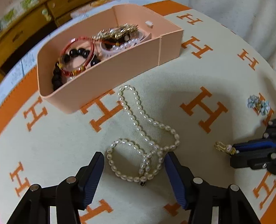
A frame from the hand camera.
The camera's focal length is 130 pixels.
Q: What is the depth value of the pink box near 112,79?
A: 0.143 metres.
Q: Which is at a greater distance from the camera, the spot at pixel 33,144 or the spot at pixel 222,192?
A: The spot at pixel 33,144.
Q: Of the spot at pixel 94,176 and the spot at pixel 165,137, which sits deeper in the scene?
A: The spot at pixel 165,137.
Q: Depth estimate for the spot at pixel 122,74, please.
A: 0.145 metres.
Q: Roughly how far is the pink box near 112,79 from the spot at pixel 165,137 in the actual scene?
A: 0.085 metres.
